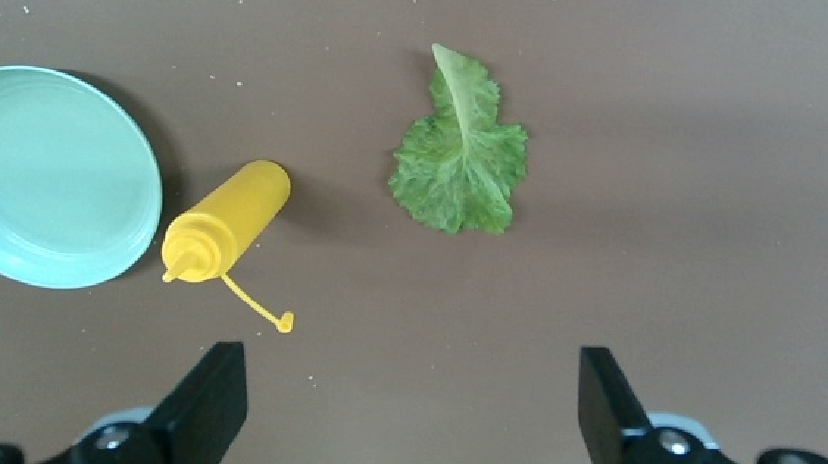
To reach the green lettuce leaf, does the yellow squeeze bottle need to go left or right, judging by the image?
Right
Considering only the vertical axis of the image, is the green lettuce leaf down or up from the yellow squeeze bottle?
Up
